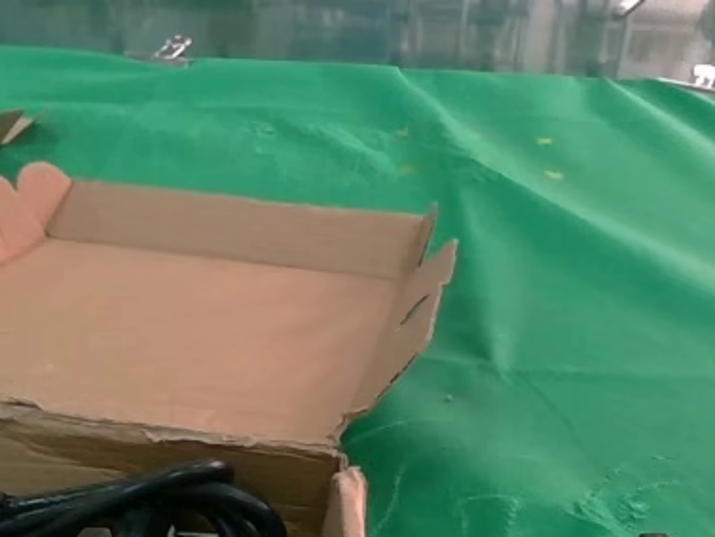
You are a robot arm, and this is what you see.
### Estimate the distance from the camera to the winged lid at 122,321. Give it in centimetres. Number only.
36.4

### If I'm looking through this camera, how far away is the spot at 349,38? Give it in centimetres. Number only.
289.9

### Judging from the image, how far is the spot at 112,76 from the winged lid at 122,321? Give it in centimetres. Number only.
39.7

### How far away from the viewer does the spot at 112,76 sit? Give it in centimetres. Number only.
68.5

### Work out how far the spot at 704,6 is from the camera's viewpoint. Give it in centimetres. Number only.
315.6

### the depth at the spot at 148,27? Give it in centimetres. Number only.
301.9

### Calculate the distance from the spot at 148,27 to the spot at 704,6. Give it in centimetres. Number only.
236.1

